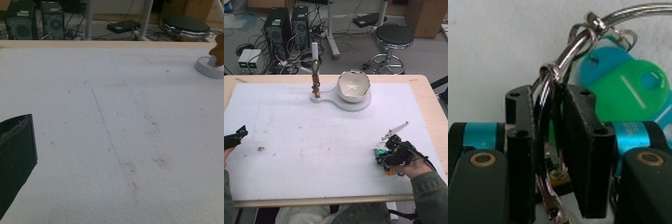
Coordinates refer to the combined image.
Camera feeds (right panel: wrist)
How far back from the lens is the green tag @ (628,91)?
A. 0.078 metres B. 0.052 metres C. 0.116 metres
C
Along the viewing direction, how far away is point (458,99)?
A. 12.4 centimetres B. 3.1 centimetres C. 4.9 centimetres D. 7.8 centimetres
A
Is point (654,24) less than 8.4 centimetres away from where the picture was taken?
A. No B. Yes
A
